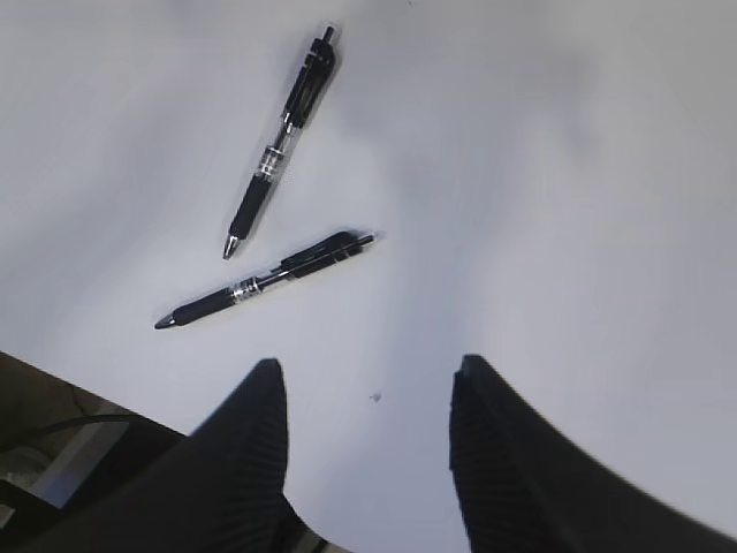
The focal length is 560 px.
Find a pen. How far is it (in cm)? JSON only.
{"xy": [318, 63], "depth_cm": 31.9}
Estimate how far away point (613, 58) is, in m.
0.30
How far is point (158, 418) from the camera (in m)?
0.37
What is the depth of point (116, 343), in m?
0.37
